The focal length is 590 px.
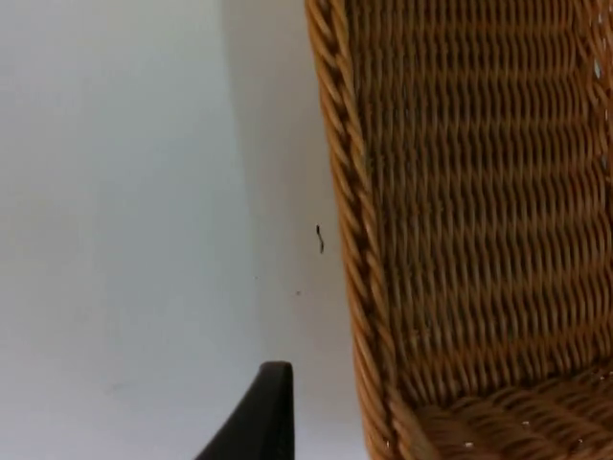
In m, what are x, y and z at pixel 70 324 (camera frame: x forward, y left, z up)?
(0.236, 0.095, -0.033)

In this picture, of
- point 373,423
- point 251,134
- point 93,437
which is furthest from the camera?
point 251,134

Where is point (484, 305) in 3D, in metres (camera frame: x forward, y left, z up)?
(0.270, -0.080, -0.030)

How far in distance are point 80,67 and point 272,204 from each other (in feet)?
0.328

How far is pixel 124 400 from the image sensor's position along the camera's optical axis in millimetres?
236

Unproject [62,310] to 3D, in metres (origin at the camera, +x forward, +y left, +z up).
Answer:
(0.236, 0.098, -0.028)

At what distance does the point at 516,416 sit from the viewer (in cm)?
24.8

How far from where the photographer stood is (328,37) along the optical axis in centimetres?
21.7

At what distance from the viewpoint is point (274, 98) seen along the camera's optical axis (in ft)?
0.894

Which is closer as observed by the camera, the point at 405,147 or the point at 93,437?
the point at 93,437

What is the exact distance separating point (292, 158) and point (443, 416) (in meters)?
0.131

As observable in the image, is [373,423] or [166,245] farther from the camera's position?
[166,245]

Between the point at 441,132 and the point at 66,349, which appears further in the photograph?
the point at 441,132

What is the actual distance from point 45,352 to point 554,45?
0.277 metres

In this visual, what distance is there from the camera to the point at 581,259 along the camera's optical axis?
28.6cm

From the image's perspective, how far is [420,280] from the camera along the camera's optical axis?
0.263 m

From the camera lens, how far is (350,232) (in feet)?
0.680

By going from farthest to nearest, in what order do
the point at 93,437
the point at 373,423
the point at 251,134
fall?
the point at 251,134, the point at 93,437, the point at 373,423

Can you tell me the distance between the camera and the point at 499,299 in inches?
10.71

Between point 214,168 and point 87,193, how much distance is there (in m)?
0.053

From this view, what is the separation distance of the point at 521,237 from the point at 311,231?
10.0 cm

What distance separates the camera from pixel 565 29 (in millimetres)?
303

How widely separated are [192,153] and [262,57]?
2.28 inches
